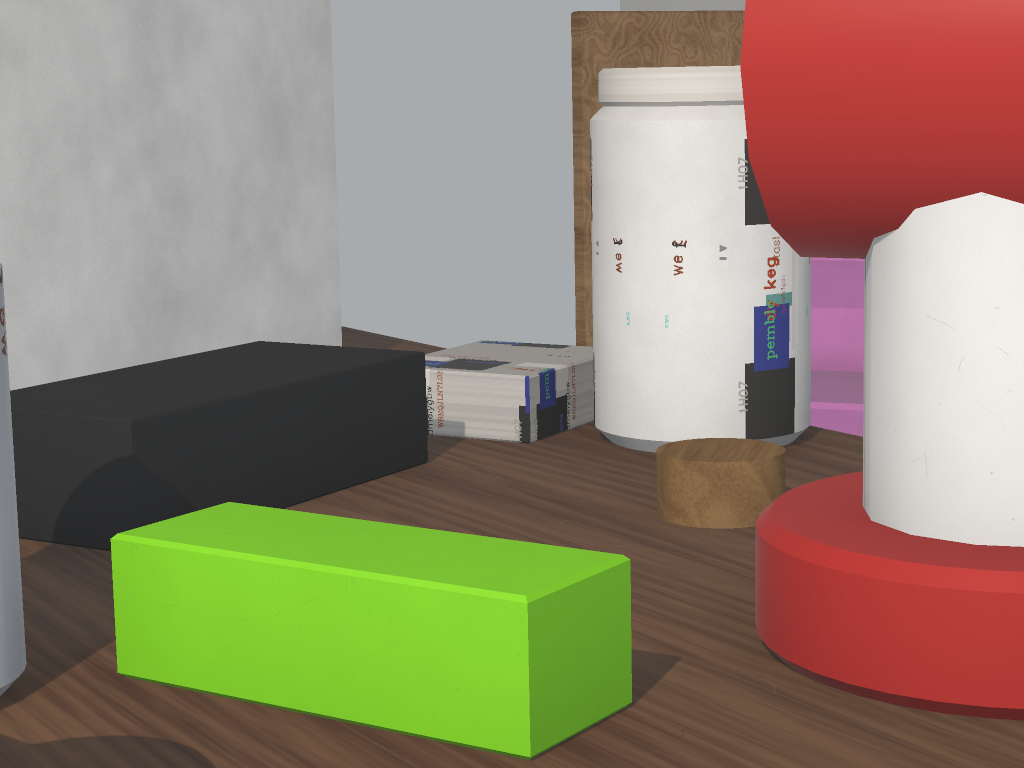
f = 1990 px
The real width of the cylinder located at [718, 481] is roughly 4.2 cm.
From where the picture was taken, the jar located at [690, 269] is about 75.8 cm away.
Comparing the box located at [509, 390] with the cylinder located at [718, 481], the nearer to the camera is the cylinder.
